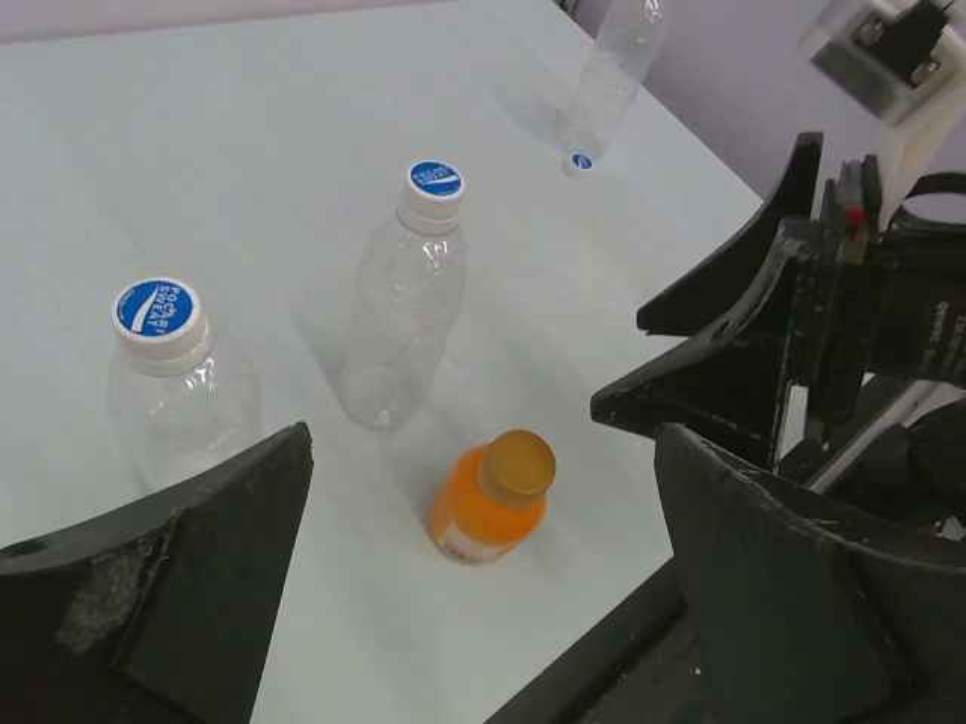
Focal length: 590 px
Could you tell me the width of the bottle near (491, 504)? -> The width of the bottle near (491, 504) is 5.9 cm.
distance from the cap near (159, 317) to the bottle near (491, 504)? -> As the crow flies, the cap near (159, 317) to the bottle near (491, 504) is 19.4 cm.
How much distance separates the camera from the bottle near (491, 504)? -> Measured from the camera, the bottle near (491, 504) is 32.9 cm away.
